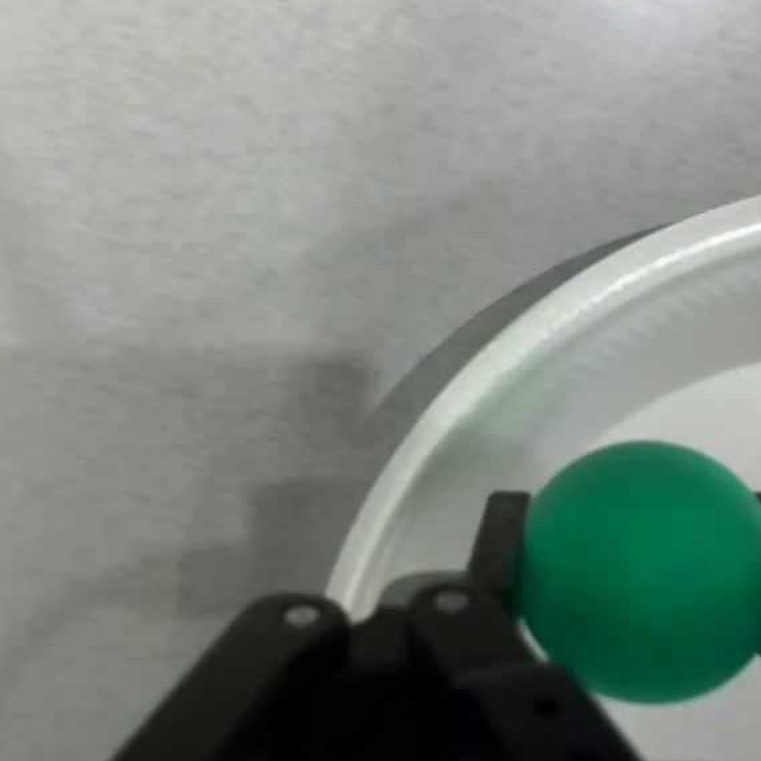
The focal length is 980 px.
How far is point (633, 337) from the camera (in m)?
0.19
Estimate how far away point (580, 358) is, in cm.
18.8
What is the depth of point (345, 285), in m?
0.20
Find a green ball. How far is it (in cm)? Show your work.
Location: (647, 591)
Endpoints: (633, 699), (668, 445)
Size in pixels = sqrt((668 - 633)^2 + (699 - 445)^2) = 256 px
Actual size: about 4.2 cm
Distance = focal length * actual size / size in pixels = 980 * 4.2 / 256 = 16.1 cm
